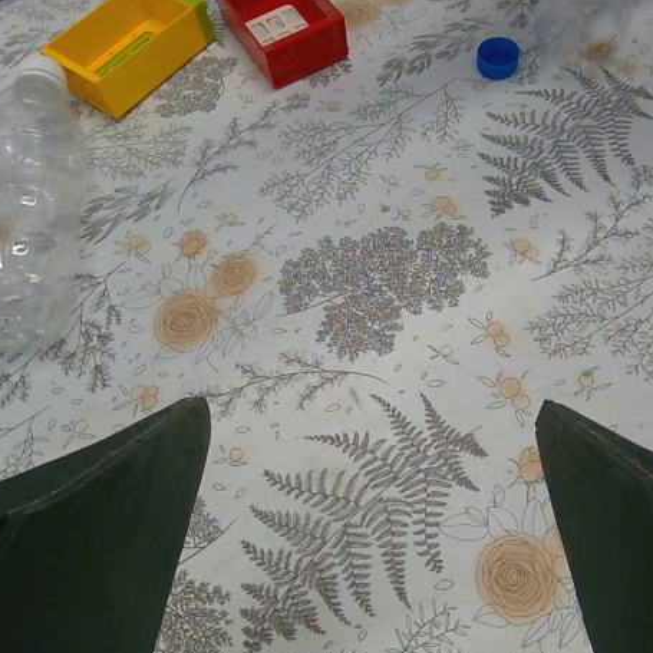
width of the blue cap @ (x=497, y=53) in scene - 0.030 m
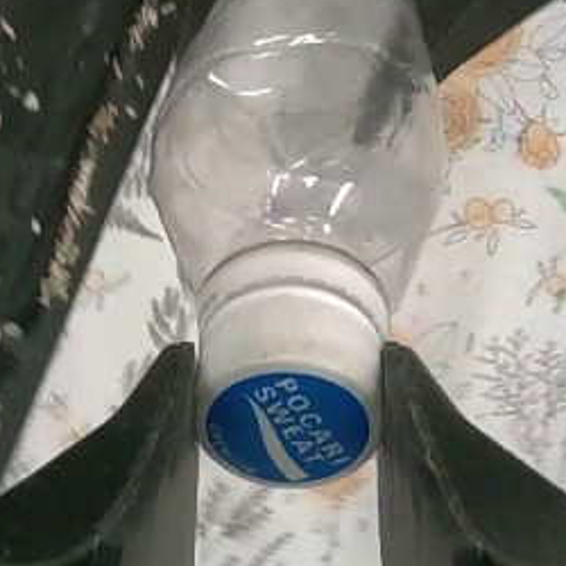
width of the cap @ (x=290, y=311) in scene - 0.027 m
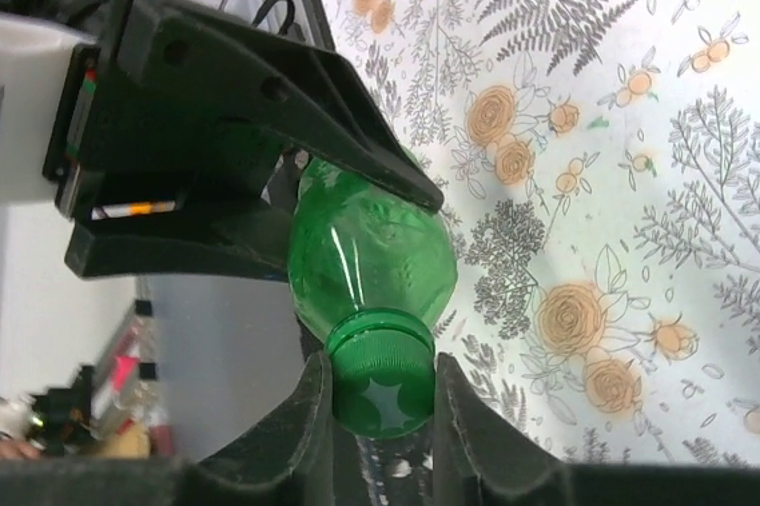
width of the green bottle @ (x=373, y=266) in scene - 0.054 m
